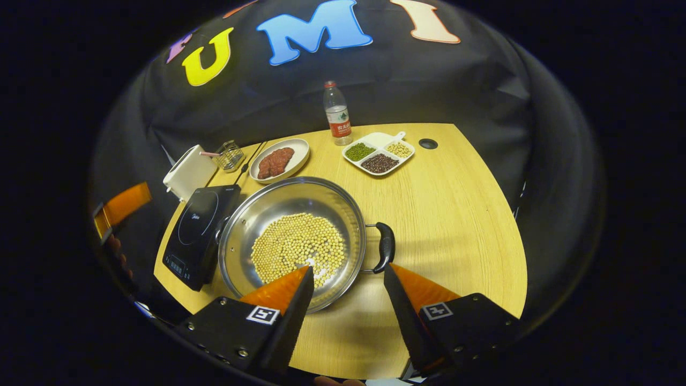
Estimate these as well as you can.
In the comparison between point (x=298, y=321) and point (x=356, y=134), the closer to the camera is point (x=298, y=321).
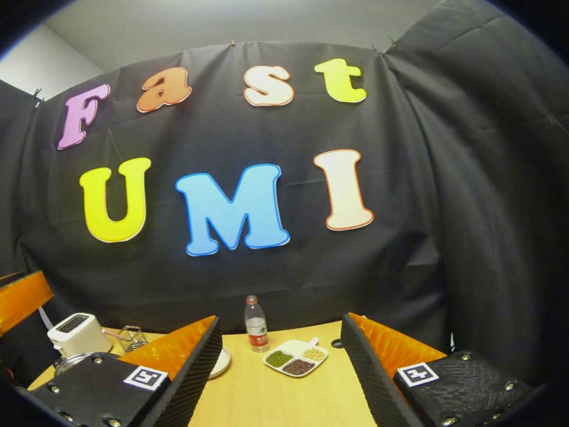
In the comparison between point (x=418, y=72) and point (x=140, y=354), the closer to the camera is point (x=140, y=354).
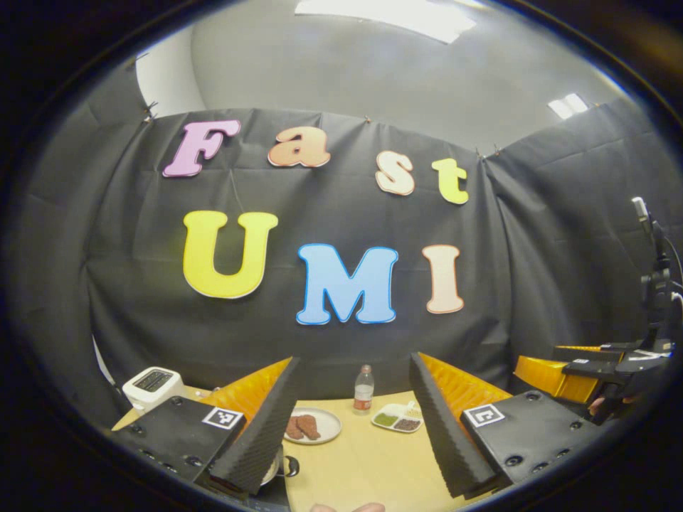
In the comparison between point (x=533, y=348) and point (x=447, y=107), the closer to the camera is point (x=533, y=348).
